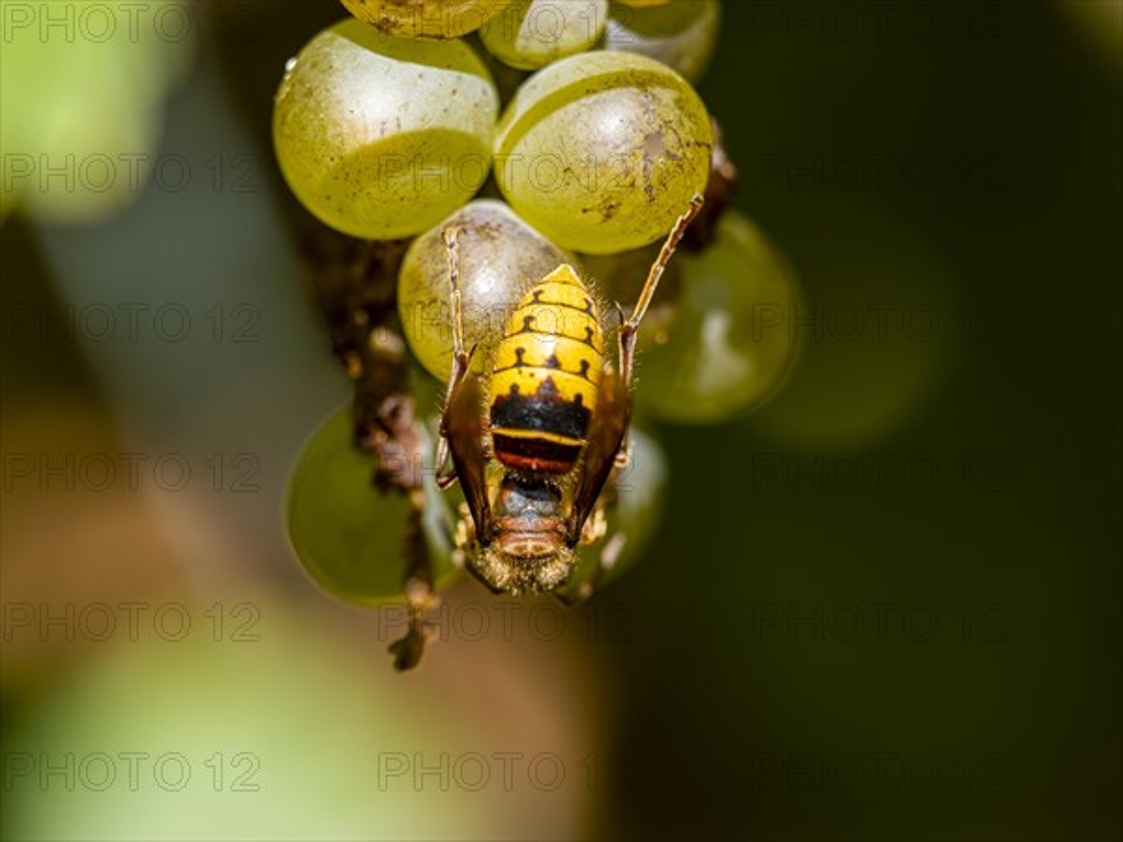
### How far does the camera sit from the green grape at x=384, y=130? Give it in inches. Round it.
That's 5 in.

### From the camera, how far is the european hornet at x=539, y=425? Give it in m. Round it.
Around 0.15 m.

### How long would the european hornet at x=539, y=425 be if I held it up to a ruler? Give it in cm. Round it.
Best guess, 3 cm.

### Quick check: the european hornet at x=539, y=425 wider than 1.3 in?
Nope.

